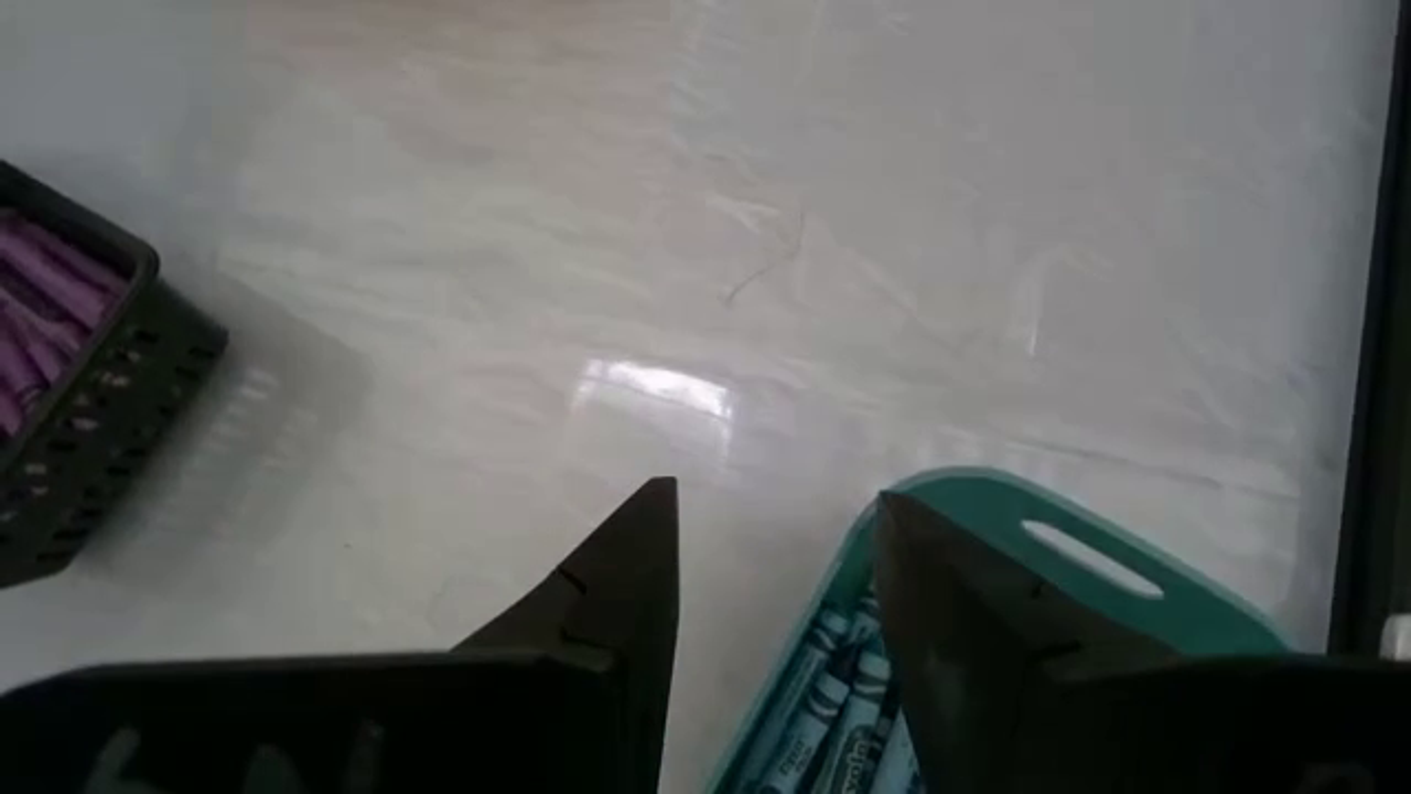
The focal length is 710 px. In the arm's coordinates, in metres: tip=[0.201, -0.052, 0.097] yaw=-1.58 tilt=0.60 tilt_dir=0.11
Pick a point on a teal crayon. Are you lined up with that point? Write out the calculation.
Teal crayon: pixel (825, 636)
Spot straight below the gripper: (776, 545)
Error right in the image ≈ 0.013 m
Error up in the image ≈ -0.025 m
Image right, in the arm's axes = (cos(yaw), sin(yaw)) = (cos(-1.58), sin(-1.58)) = (-0.009, -1.000)
Image up, in the arm's axes = (-sin(yaw), cos(yaw)) = (1.000, -0.009)
Move = error right × image right + error up × image up = 0.013 × (-0.009, -1.000) + (-0.025) × (1.000, -0.009) = (-0.025, -0.013) m
Goal = tip + move = (0.201, -0.052) + (-0.025, -0.013) = (0.176, -0.065) m
Distance to move = √((-0.025)² + (-0.013)²) = 0.028 m
Lined up (within 0.02 m)? 0.028 ≥ 0.02, so no
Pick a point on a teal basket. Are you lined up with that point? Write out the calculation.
Teal basket: pixel (1149, 594)
Spot straight below the gripper: (776, 545)
Error right in the image ≈ 0.083 m
Error up in the image ≈ -0.013 m
Image right, in the arm's axes = (cos(yaw), sin(yaw)) = (cos(-1.58), sin(-1.58)) = (-0.009, -1.000)
Image up, in the arm's axes = (-sin(yaw), cos(yaw)) = (1.000, -0.009)
Move = error right × image right + error up × image up = 0.083 × (-0.009, -1.000) + (-0.013) × (1.000, -0.009) = (-0.014, -0.083) m
Goal = tip + move = (0.201, -0.052) + (-0.014, -0.083) = (0.187, -0.135) m
Distance to move = √((-0.014)² + (-0.083)²) = 0.084 m
Lined up (within 0.02 m)? 0.084 ≥ 0.02, so no
